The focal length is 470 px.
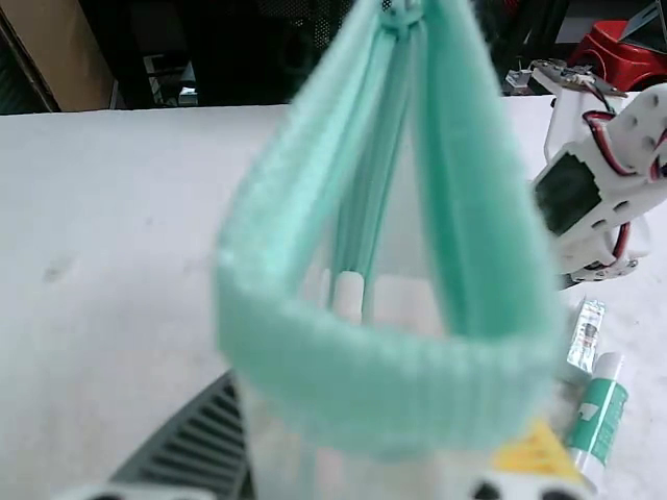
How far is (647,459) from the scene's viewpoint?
0.255 meters

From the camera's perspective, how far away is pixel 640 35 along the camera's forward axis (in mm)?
1328

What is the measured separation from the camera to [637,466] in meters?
0.253

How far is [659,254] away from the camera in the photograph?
0.358 m

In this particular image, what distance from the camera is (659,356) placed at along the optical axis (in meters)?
0.299
